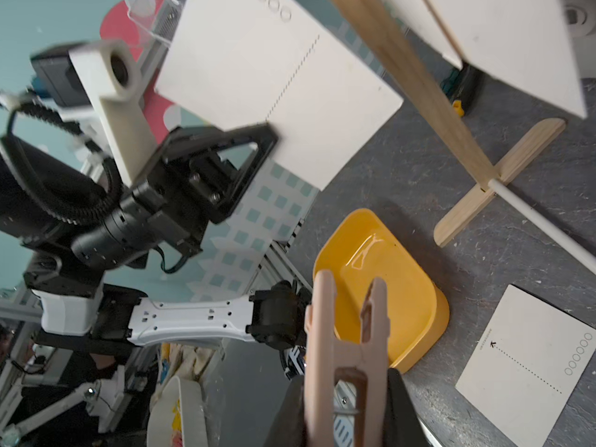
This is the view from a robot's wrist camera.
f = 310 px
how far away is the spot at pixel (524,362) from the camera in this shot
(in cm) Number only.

32.6

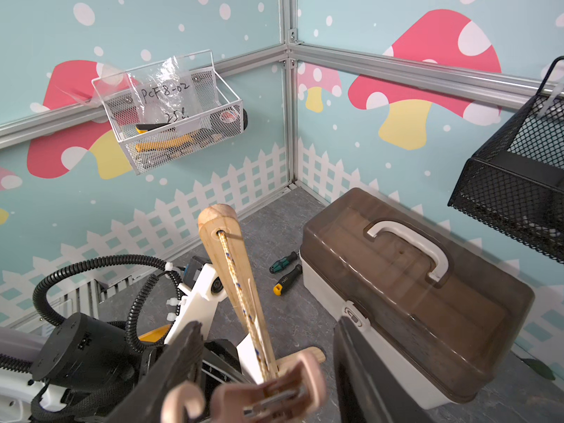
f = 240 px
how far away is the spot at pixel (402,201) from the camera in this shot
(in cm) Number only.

61.3

